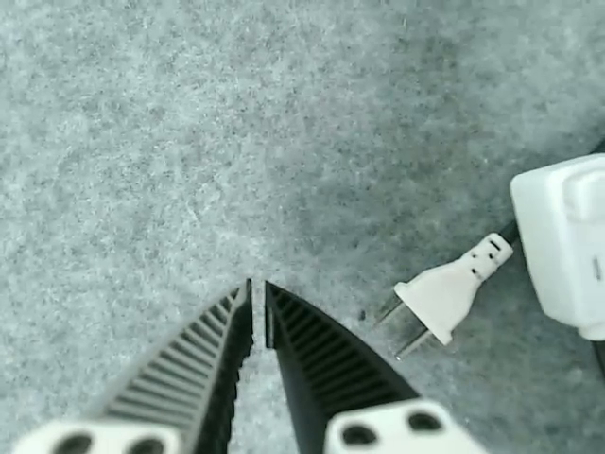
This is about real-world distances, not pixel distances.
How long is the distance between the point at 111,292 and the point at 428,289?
0.11 meters

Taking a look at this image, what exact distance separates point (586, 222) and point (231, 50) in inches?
4.76

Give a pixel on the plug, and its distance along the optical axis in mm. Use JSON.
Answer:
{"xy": [444, 296], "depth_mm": 133}

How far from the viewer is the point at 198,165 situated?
0.15 m

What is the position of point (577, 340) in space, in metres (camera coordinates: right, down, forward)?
(0.089, 0.037, 0.137)

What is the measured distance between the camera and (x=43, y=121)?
16.1 centimetres

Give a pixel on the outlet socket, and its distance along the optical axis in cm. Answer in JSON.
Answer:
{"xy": [566, 245], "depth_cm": 11.4}

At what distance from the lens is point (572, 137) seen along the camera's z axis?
0.435 ft

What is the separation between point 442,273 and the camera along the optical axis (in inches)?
5.26

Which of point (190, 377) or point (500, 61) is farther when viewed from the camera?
point (500, 61)

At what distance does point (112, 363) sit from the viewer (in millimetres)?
163

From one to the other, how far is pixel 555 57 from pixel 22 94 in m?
0.19

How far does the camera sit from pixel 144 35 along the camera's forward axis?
0.502ft

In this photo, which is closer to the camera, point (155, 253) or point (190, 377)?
point (190, 377)

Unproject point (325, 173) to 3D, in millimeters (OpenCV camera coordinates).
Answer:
(9, -18, 146)

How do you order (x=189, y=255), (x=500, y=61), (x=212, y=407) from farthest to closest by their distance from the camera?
(x=189, y=255), (x=500, y=61), (x=212, y=407)

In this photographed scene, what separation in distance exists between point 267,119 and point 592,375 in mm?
135

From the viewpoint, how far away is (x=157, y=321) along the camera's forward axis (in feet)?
0.52

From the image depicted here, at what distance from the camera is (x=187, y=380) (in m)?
0.09
